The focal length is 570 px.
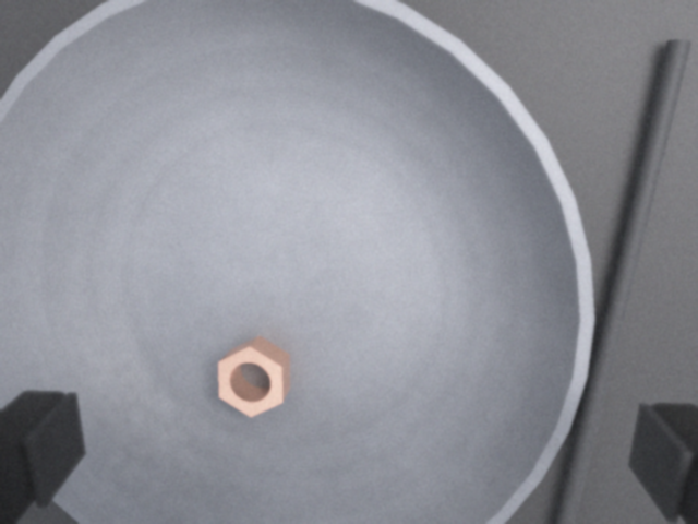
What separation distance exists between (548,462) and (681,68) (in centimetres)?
10.3

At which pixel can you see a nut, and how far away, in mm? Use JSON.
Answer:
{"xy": [242, 388], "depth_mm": 173}

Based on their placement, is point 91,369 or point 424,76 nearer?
point 424,76

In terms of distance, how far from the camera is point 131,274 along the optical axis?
0.569ft

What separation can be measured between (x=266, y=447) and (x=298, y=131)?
0.10 metres

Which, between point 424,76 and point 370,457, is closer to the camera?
point 424,76

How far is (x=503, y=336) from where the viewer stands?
0.15 meters

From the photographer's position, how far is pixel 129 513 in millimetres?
164

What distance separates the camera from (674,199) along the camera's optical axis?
0.502ft

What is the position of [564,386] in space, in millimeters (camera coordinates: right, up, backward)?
(51, -29, -133)

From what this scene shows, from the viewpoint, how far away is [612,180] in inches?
6.07

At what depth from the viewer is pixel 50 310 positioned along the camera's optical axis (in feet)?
0.54

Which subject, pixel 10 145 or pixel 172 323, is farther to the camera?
pixel 172 323

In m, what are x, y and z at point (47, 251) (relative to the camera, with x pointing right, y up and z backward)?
(-0.086, 0.003, -0.161)

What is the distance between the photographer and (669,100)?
14.3 centimetres

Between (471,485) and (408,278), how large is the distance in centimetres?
5.8

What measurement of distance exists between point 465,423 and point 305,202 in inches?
3.01

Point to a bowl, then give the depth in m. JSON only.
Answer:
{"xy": [301, 241], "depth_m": 0.166}

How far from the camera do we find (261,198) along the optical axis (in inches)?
6.48
